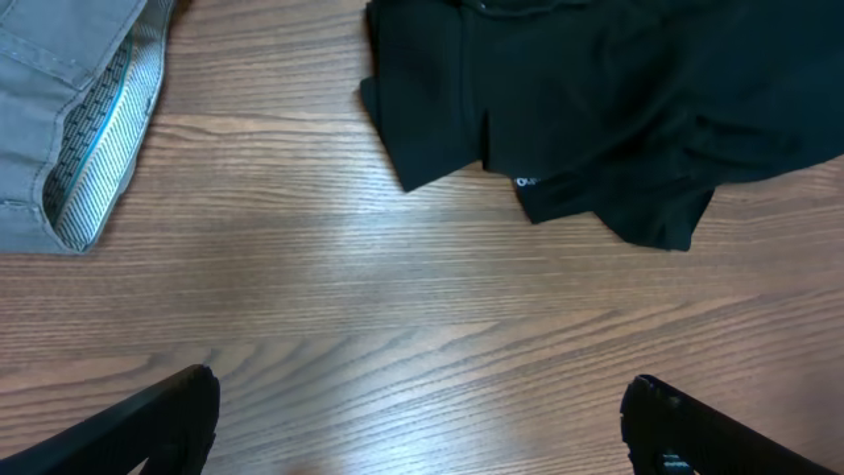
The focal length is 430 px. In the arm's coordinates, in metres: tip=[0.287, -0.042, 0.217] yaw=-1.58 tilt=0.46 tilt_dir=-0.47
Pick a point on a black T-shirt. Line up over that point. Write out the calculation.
Black T-shirt: at (595, 107)
Going straight down, the gripper lands at: (354, 270)
Gap right in the picture ≈ 0.196 m
Gap up in the picture ≈ 0.132 m
Picture right, in the arm's axes = (cos(yaw), sin(yaw)) = (cos(-1.58), sin(-1.58)) = (-0.009, -1.000)
Picture up, in the arm's axes = (-sin(yaw), cos(yaw)) = (1.000, -0.009)
Move = gap right * picture right + gap up * picture up = 0.196 * (-0.009, -1.000) + 0.132 * (1.000, -0.009) = (0.130, -0.197) m
Goal = tip + move = (0.287, -0.042) + (0.130, -0.197) = (0.417, -0.239) m
Length of the move = sqrt(0.130^2 + (-0.197)^2) = 0.236 m
Lined up before the move (within 0.02 m)? 0.236 >= 0.02, so no
